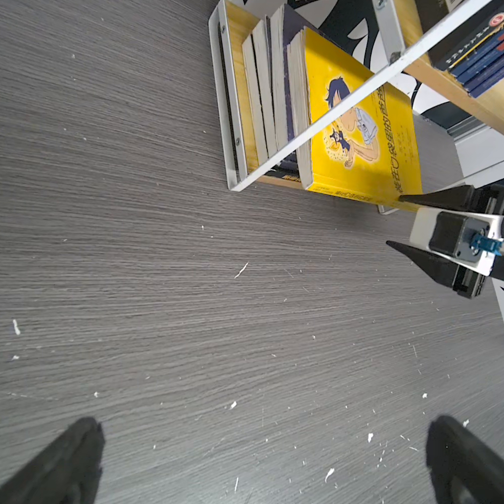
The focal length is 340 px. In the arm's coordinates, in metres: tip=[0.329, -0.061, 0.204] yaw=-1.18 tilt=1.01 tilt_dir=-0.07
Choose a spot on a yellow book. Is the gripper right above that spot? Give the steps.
Yellow book: at (359, 159)
Going straight down, the gripper lands at: (99, 414)
Gap right in the image ≈ 0.200 m
Gap up in the image ≈ 0.227 m
Image right, in the arm's axes = (cos(yaw), sin(yaw)) = (cos(-1.18), sin(-1.18)) = (0.381, -0.925)
Image up, in the arm's axes = (-sin(yaw), cos(yaw)) = (0.925, 0.381)
Move = gap right × image right + gap up × image up = 0.200 × (0.381, -0.925) + 0.227 × (0.925, 0.381) = (0.286, -0.099) m
New position = tip + move = (0.329, -0.061) + (0.286, -0.099) = (0.615, -0.160) m
Distance to move = √(0.286² + (-0.099)²) = 0.303 m
Lined up (within 0.02 m)? 0.303 ≥ 0.02, so no
